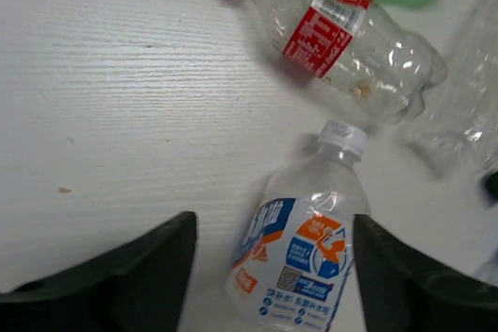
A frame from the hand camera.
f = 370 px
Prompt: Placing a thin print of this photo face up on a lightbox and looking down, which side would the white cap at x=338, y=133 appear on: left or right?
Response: right

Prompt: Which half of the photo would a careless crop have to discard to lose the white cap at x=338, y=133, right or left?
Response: right

